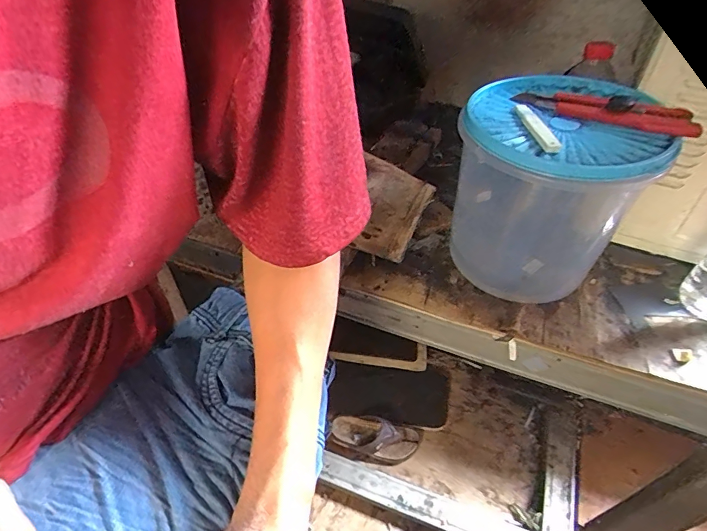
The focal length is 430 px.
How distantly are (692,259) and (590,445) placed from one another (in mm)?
888

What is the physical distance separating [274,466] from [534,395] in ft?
3.93

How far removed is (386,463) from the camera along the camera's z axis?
1.14 metres

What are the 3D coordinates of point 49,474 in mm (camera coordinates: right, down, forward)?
(-235, 162, 330)

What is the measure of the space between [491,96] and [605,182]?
0.17 metres

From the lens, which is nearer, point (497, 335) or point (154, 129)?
point (154, 129)

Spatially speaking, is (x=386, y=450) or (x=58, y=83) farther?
(x=386, y=450)

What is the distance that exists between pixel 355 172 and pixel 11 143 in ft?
0.61

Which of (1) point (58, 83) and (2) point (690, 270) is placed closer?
(1) point (58, 83)

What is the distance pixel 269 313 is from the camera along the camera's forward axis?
0.33 m

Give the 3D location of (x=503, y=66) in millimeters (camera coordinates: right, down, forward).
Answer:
(268, -356, 766)

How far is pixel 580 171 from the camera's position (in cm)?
36.4

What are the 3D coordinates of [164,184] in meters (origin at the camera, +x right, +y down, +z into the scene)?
(-0.105, -0.045, 0.237)

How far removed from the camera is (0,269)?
22.1cm

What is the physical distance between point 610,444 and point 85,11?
4.705 ft

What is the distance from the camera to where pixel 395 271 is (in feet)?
1.74

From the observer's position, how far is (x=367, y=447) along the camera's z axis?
1.16 m

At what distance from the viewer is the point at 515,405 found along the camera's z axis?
1.24m

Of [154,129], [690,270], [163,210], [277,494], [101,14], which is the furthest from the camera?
[690,270]

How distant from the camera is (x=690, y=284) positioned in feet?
1.69

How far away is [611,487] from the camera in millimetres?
1154

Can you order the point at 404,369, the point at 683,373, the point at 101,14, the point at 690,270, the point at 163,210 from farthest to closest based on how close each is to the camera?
the point at 404,369, the point at 690,270, the point at 683,373, the point at 163,210, the point at 101,14

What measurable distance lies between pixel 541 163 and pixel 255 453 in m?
0.33
